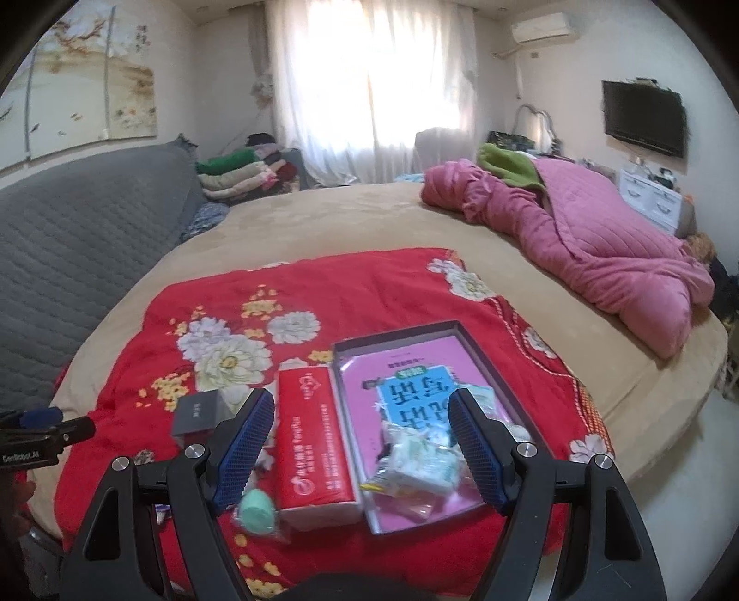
Input: is the point at (x=337, y=444) more distant from the lens than the point at (x=265, y=348)
Write 1 for yes and 0 for no.
Output: 0
Input: Which one is farther, camera-wise: the point at (x=324, y=480) or the point at (x=409, y=86)?
Output: point at (x=409, y=86)
Input: In three-dimensional space, how far apart are the point at (x=324, y=480) and the point at (x=417, y=133) (centimetres)? Digits only.
Output: 306.1
Input: How far does the camera sit from the point at (x=417, y=133) (centimetres)? Digits only.
Output: 245.7
Input: Estimate how far from the lens the point at (x=490, y=450) is. Measure in centimetres. Digits only.
Output: 7.5
Input: Camera distance of the point at (x=312, y=156) (centimetres)? Digits only.
Output: 240.5
